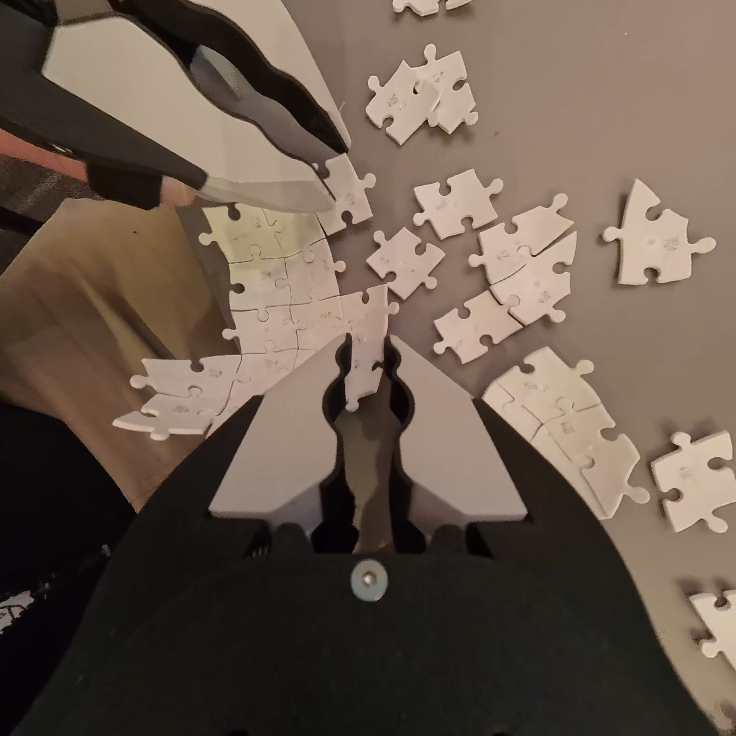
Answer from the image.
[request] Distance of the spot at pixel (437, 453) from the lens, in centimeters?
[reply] 7.7 cm
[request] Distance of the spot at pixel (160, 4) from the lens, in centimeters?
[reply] 9.6 cm
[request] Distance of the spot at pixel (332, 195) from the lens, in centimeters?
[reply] 14.2 cm
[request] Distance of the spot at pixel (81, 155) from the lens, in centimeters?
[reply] 9.0 cm
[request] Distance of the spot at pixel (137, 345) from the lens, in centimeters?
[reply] 20.7 cm
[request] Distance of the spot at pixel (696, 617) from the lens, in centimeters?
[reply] 12.4 cm
